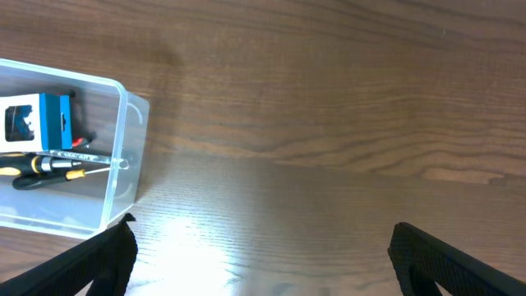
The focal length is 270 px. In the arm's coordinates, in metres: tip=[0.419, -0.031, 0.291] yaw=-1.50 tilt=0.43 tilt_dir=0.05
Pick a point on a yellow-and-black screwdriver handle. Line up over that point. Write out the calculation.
Yellow-and-black screwdriver handle: at (19, 164)
Where the gripper would land: (259, 170)
Offset right in the picture ≈ -0.334 m
Offset up in the picture ≈ 0.009 m
Picture right, in the arm's axes = (cos(yaw), sin(yaw)) = (cos(-1.50), sin(-1.50)) = (0.071, -0.997)
Picture up, in the arm's axes = (-sin(yaw), cos(yaw)) = (0.997, 0.071)
Move = offset right × picture right + offset up × picture up = -0.334 × (0.071, -0.997) + 0.009 × (0.997, 0.071) = (-0.015, 0.334) m
Goal = tip + move = (0.419, -0.031) + (-0.015, 0.334) = (0.404, 0.303) m
Distance to move = √((-0.015)² + 0.334²) = 0.334 m
Lined up before moving (within 0.02 m)? 0.334 ≥ 0.02, so no
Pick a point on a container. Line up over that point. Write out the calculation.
Container: at (70, 209)
Where the gripper would land: (259, 170)
Offset right in the picture ≈ -0.287 m
Offset up in the picture ≈ -0.062 m
Picture right, in the arm's axes = (cos(yaw), sin(yaw)) = (cos(-1.50), sin(-1.50)) = (0.071, -0.997)
Picture up, in the arm's axes = (-sin(yaw), cos(yaw)) = (0.997, 0.071)
Move = offset right × picture right + offset up × picture up = -0.287 × (0.071, -0.997) + (-0.062) × (0.997, 0.071) = (-0.082, 0.282) m
Goal = tip + move = (0.419, -0.031) + (-0.082, 0.282) = (0.337, 0.251) m
Distance to move = √((-0.082)² + 0.282²) = 0.294 m
Lined up before moving (within 0.02 m)? 0.294 ≥ 0.02, so no
